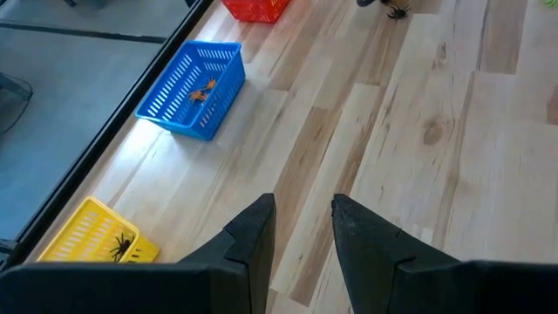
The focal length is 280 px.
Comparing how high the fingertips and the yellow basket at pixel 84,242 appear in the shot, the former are higher.
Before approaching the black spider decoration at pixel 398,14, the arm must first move 6 in to the right and 5 in up.
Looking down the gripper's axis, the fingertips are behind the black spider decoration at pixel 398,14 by 15 in.
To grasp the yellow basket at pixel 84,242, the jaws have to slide left.
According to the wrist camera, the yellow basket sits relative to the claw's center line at 7 in down.
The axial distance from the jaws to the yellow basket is 8 in.
